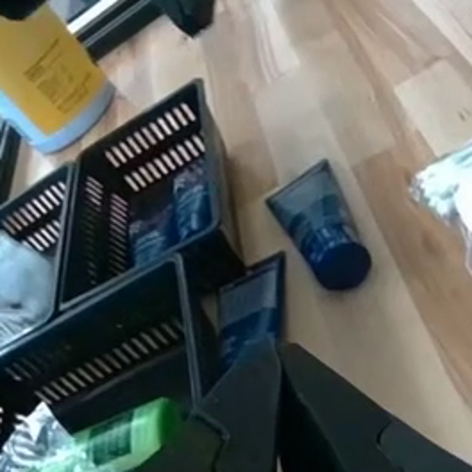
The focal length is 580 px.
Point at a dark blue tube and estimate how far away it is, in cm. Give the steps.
Location: (310, 208)
Edges: (299, 250), (350, 216)
Size in the image = √((350 − 299)² + (250 − 216)²) = 61 px
True size ≈ 3.1 cm
Depth = focal length × true size / size in the image = 580 × 3.1 / 61 = 29.5 cm
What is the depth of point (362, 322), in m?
0.28
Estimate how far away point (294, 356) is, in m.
0.10
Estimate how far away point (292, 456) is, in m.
0.09
